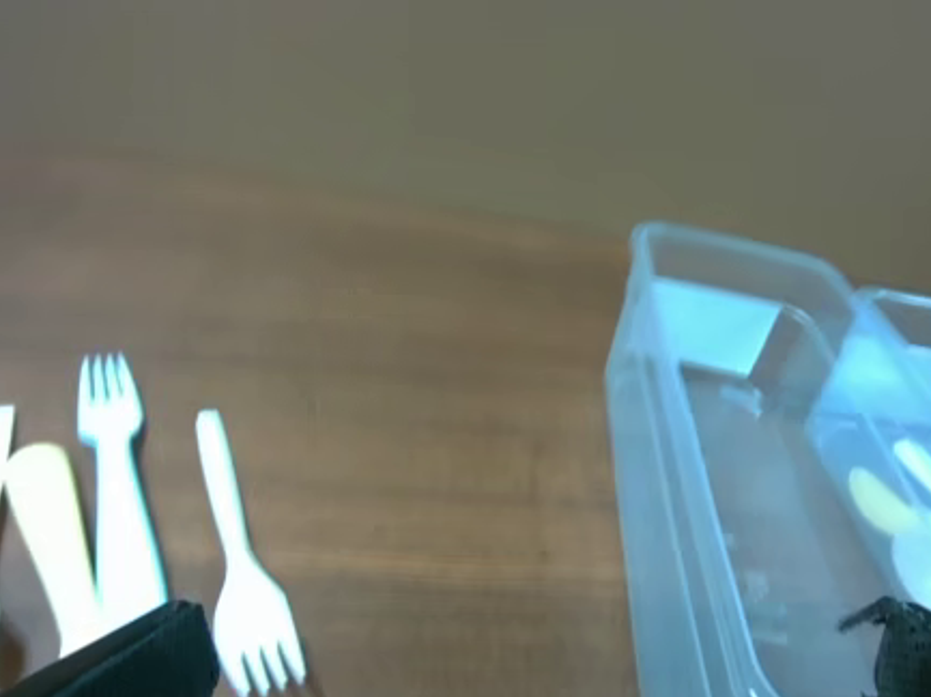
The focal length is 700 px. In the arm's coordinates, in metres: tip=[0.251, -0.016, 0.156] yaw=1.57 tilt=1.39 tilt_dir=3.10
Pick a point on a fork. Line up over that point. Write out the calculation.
Fork: at (252, 622)
Going straight down, the gripper lands: below the image
Offset right in the image ≈ -0.074 m
Offset up in the image ≈ 0.100 m
Image right, in the arm's axes = (cos(yaw), sin(yaw)) = (cos(1.57), sin(1.57)) = (0.001, 1.000)
Image up, in the arm's axes = (-sin(yaw), cos(yaw)) = (-1.000, 0.001)
Move = offset right × image right + offset up × image up = -0.074 × (0.001, 1.000) + 0.100 × (-1.000, 0.001) = (-0.100, -0.074) m
Goal = tip + move = (0.251, -0.016) + (-0.100, -0.074) = (0.151, -0.090) m
Length of the move = √((-0.100)² + (-0.074)²) = 0.124 m
Already lined up (within 0.02 m)? 0.124 ≥ 0.02, so no
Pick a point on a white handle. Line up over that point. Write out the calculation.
White handle: at (41, 493)
Going straight down, the gripper lands: below the image
Offset right in the image ≈ -0.172 m
Offset up in the image ≈ 0.143 m
Image right, in the arm's axes = (cos(yaw), sin(yaw)) = (cos(1.57), sin(1.57)) = (0.001, 1.000)
Image up, in the arm's axes = (-sin(yaw), cos(yaw)) = (-1.000, 0.001)
Move = offset right × image right + offset up × image up = -0.172 × (0.001, 1.000) + 0.143 × (-1.000, 0.001) = (-0.143, -0.172) m
Goal = tip + move = (0.251, -0.016) + (-0.143, -0.172) = (0.108, -0.188) m
Length of the move = √((-0.143)² + (-0.172)²) = 0.224 m
Already lined up (within 0.02 m)? 0.224 ≥ 0.02, so no
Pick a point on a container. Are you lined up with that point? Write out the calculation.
Container: at (839, 480)
Going straight down, the gripper lands: below the image
Offset right in the image ≈ 0.214 m
Offset up in the image ≈ 0.240 m
Image right, in the arm's axes = (cos(yaw), sin(yaw)) = (cos(1.57), sin(1.57)) = (0.001, 1.000)
Image up, in the arm's axes = (-sin(yaw), cos(yaw)) = (-1.000, 0.001)
Move = offset right × image right + offset up × image up = 0.214 × (0.001, 1.000) + 0.240 × (-1.000, 0.001) = (-0.240, 0.214) m
Goal = tip + move = (0.251, -0.016) + (-0.240, 0.214) = (0.011, 0.198) m
Length of the move = √((-0.240)² + 0.214²) = 0.322 m
Lined up (within 0.02 m)? 0.322 ≥ 0.02, so no
